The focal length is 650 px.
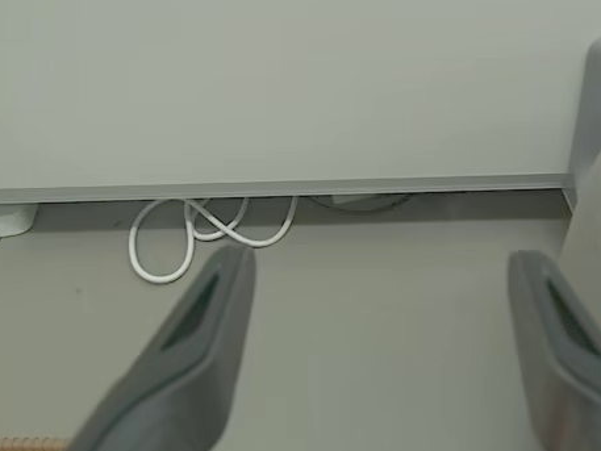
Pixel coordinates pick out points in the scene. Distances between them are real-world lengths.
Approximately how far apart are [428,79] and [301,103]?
131 millimetres

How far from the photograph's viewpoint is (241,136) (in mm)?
699

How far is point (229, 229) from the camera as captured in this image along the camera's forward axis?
31.12 inches

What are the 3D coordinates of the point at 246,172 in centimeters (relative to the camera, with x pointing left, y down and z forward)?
(5.9, -5.9, 72.8)

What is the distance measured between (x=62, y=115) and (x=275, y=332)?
317mm

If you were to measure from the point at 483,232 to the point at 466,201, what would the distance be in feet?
0.198

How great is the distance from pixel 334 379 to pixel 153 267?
0.883 ft

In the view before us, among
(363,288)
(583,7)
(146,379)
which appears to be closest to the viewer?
(146,379)

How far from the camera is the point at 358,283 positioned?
0.703 m

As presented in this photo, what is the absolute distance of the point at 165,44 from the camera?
64.1 cm

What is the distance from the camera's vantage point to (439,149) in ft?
2.239

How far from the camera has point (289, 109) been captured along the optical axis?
0.671m

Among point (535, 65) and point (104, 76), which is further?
point (104, 76)

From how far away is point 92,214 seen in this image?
85.2cm

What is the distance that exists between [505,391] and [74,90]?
0.519 meters

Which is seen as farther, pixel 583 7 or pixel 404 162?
pixel 404 162

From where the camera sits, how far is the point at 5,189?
2.550 feet

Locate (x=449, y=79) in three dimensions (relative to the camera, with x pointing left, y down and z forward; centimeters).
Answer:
(-14.8, -14.7, 63.0)

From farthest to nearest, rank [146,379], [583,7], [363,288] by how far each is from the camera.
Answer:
[363,288], [583,7], [146,379]

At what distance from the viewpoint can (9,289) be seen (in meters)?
0.762

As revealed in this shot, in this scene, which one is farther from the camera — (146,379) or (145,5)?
(145,5)

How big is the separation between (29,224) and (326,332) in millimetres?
423

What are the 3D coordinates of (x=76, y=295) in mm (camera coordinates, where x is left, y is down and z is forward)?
(245, 77, 742)
